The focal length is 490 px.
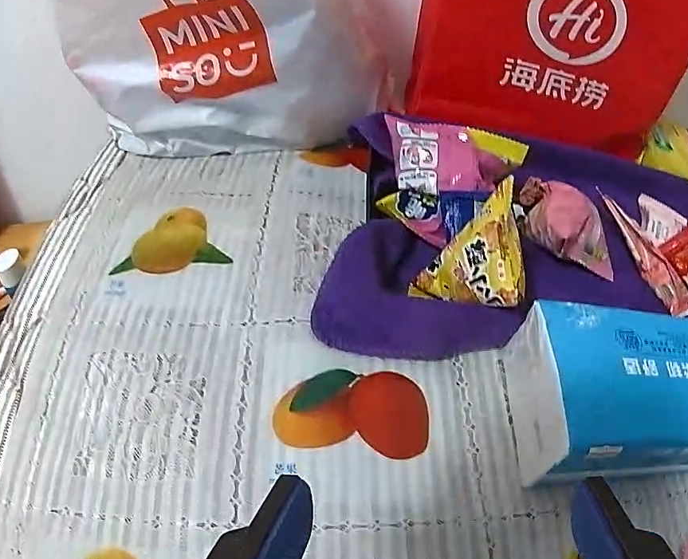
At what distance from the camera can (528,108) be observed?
39.2 cm

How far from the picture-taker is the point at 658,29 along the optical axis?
308 mm

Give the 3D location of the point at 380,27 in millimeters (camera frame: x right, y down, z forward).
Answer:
(26, -261, 459)

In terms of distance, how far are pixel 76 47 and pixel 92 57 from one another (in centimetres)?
1.8

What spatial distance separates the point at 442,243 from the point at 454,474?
0.509ft

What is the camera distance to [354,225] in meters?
0.35

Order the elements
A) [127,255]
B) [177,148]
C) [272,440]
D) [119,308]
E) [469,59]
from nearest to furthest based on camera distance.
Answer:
[272,440] < [119,308] < [127,255] < [469,59] < [177,148]

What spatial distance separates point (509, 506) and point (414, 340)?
0.10 metres

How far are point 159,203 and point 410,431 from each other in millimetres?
254

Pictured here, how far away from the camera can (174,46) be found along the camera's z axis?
1.076 feet

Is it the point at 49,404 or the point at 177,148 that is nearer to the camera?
the point at 49,404

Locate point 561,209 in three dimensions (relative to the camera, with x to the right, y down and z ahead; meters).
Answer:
(0.146, -0.052, 0.311)

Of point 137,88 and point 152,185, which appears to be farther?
point 152,185

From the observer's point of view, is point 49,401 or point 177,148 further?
point 177,148

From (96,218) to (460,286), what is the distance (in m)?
0.28

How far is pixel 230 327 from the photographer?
0.29 m

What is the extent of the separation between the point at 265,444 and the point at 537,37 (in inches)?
14.06

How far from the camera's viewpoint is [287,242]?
0.34m

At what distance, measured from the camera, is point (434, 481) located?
0.23 meters

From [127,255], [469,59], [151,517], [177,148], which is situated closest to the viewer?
[151,517]

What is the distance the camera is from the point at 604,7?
310 millimetres

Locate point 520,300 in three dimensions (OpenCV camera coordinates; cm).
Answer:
(8.8, 0.9, 23.6)

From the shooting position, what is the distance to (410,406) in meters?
0.26
